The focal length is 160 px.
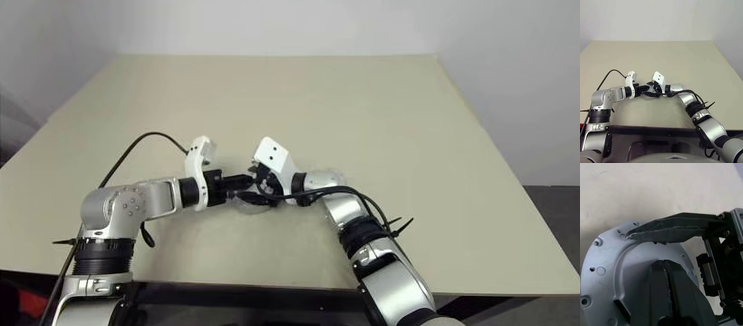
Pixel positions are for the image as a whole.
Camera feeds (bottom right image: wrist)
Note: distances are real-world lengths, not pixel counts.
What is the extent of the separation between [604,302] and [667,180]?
19.2 centimetres

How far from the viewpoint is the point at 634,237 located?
0.11 meters

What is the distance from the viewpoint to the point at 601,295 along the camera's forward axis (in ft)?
0.28

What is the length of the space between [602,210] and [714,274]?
0.11 meters

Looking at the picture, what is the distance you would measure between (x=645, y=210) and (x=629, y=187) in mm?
30

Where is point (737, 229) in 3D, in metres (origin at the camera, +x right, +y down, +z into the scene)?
(0.053, -0.011, 0.119)

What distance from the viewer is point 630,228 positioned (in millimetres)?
116

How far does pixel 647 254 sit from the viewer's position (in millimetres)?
110

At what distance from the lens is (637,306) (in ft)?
0.21

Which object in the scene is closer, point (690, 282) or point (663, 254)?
point (690, 282)

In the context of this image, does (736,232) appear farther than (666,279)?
Yes

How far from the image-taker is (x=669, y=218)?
107 mm

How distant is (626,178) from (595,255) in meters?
0.11

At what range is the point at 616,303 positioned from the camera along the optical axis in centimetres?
8.9

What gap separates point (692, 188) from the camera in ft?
0.89

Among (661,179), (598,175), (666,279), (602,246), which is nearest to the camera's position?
(666,279)

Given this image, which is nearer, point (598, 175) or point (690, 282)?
point (690, 282)

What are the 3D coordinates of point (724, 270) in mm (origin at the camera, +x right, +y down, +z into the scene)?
(50, 21, 133)

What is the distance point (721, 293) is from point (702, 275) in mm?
21

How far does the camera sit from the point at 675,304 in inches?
2.49

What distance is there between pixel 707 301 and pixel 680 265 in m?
0.03

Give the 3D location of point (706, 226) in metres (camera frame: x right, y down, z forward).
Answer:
(0.032, -0.013, 0.122)

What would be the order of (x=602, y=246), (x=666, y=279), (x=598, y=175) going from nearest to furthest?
(x=666, y=279)
(x=602, y=246)
(x=598, y=175)
